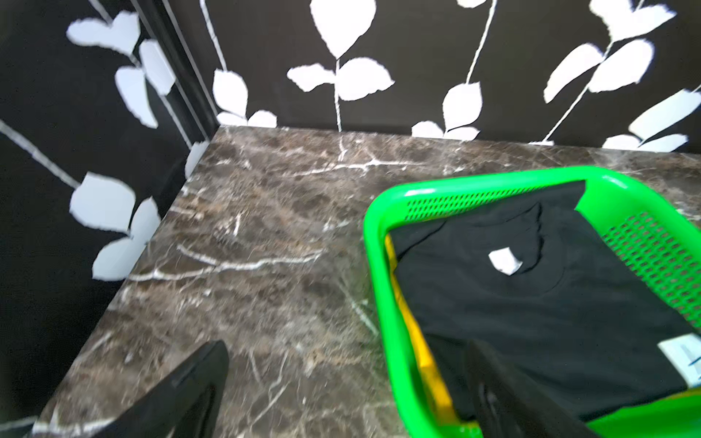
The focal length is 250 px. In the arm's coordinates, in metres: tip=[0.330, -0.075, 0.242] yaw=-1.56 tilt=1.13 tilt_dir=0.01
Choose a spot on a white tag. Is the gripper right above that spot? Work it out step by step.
White tag: at (505, 262)
Going straight down, the gripper lands at: (343, 395)
Gap right in the picture ≈ 0.201 m
Gap up in the picture ≈ 0.126 m
Picture right, in the arm's axes = (cos(yaw), sin(yaw)) = (cos(-1.56), sin(-1.56)) = (0.011, -1.000)
Picture up, in the arm's axes = (-sin(yaw), cos(yaw)) = (1.000, 0.011)
Move = gap right * picture right + gap up * picture up = 0.201 * (0.011, -1.000) + 0.126 * (1.000, 0.011) = (0.128, -0.200) m
New position = tip + move = (0.330, -0.075) + (0.128, -0.200) = (0.458, -0.275) m
Distance to move = sqrt(0.128^2 + (-0.200)^2) = 0.237 m
Lined up (within 0.02 m)? 0.237 >= 0.02, so no
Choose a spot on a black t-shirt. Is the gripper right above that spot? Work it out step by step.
Black t-shirt: at (573, 318)
Going straight down, the gripper lands at: (343, 395)
Gap right in the picture ≈ 0.249 m
Gap up in the picture ≈ 0.061 m
Picture right, in the arm's axes = (cos(yaw), sin(yaw)) = (cos(-1.56), sin(-1.56)) = (0.011, -1.000)
Picture up, in the arm's axes = (-sin(yaw), cos(yaw)) = (1.000, 0.011)
Move = gap right * picture right + gap up * picture up = 0.249 * (0.011, -1.000) + 0.061 * (1.000, 0.011) = (0.064, -0.248) m
New position = tip + move = (0.330, -0.075) + (0.064, -0.248) = (0.394, -0.323) m
Distance to move = sqrt(0.064^2 + (-0.248)^2) = 0.256 m
Lined up (within 0.02 m)? 0.256 >= 0.02, so no
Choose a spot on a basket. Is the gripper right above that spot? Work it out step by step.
Basket: at (607, 207)
Going straight down, the gripper lands at: (343, 395)
Gap right in the picture ≈ 0.351 m
Gap up in the picture ≈ 0.189 m
Picture right, in the arm's axes = (cos(yaw), sin(yaw)) = (cos(-1.56), sin(-1.56)) = (0.011, -1.000)
Picture up, in the arm's axes = (-sin(yaw), cos(yaw)) = (1.000, 0.011)
Move = gap right * picture right + gap up * picture up = 0.351 * (0.011, -1.000) + 0.189 * (1.000, 0.011) = (0.193, -0.349) m
New position = tip + move = (0.330, -0.075) + (0.193, -0.349) = (0.523, -0.424) m
Distance to move = sqrt(0.193^2 + (-0.349)^2) = 0.399 m
Lined up (within 0.02 m)? 0.399 >= 0.02, so no
